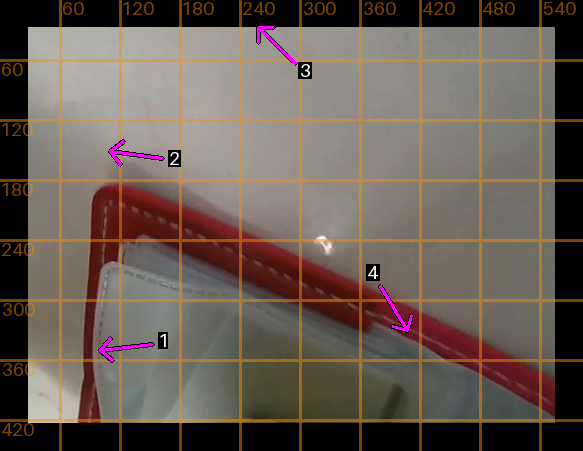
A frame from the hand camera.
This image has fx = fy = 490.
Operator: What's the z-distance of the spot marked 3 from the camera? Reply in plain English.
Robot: Measured from the camera, the spot marked 3 is 3.0 in away.
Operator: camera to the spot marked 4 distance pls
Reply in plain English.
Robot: The depth of the spot marked 4 is 3.1 in.
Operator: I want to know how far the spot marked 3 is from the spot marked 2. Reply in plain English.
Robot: The distance of the spot marked 3 from the spot marked 2 is about 1.6 in.
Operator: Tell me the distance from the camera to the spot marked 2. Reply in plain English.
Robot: The spot marked 2 sits 3.8 in from the camera.
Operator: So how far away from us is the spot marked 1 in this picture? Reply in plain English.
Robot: Relative to the camera, the spot marked 1 sits at a depth of 4.4 in.
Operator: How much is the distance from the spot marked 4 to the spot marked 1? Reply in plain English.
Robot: The real-world distance between the spot marked 4 and the spot marked 1 is approximately 2.8 in.
